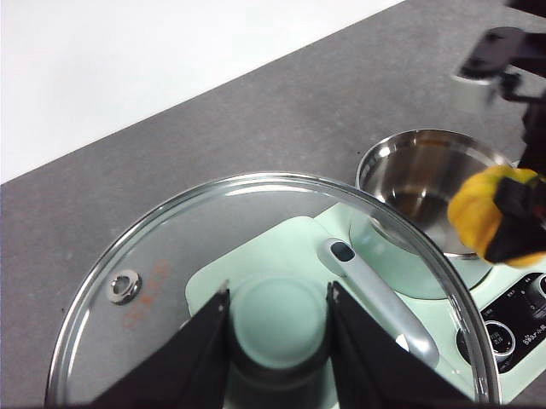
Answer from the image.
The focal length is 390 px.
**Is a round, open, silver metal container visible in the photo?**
Yes, a round, open, silver metal container is visible.

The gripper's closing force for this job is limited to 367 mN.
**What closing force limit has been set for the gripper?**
367 mN

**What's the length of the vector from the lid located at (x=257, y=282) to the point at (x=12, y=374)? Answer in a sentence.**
The Euclidean distance from the lid located at (x=257, y=282) to the point at (x=12, y=374) measures 466 millimetres.

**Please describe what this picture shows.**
A gripper holds a transparent round lid by its pale green knob above a dark grey surface, with a pale green appliance, a shiny metal container, and a second dark gripper holding a yellow object at the right.

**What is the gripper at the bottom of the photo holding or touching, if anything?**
The green knob of a clear lid

